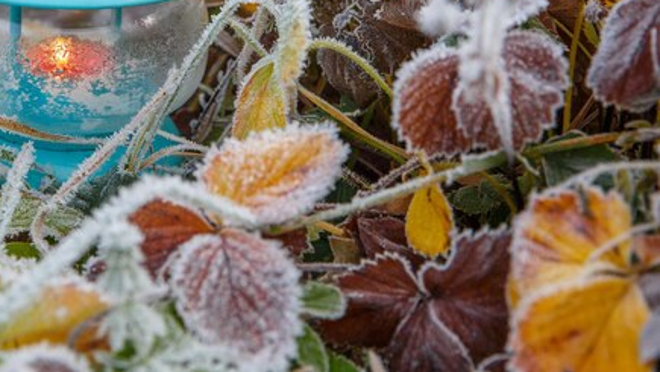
Not the length, the width: how wide is the plant stem at <401, 192>? Answer in a sentence.
=> The estimated width of the plant stem at <401, 192> is 3 mm.
How long is the red leaf at <471, 111> from one end to the other? Answer in a sentence.
=> The span of the red leaf at <471, 111> along its longest direction is 54 mm.
What's the depth to the plant stem at <401, 192>? Answer in a sentence.
=> The estimated depth of the plant stem at <401, 192> from the camera is 437 mm.
